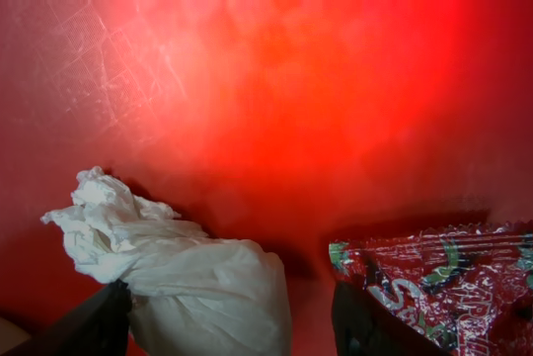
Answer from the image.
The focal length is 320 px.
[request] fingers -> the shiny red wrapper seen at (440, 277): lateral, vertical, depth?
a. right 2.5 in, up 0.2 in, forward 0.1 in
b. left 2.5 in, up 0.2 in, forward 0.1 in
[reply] a.
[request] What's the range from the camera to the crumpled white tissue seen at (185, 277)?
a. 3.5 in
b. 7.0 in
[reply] a.
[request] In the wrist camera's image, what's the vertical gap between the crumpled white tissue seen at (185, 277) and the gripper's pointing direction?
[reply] up 0.3 in
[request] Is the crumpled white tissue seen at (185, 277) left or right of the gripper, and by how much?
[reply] left 0.5 in
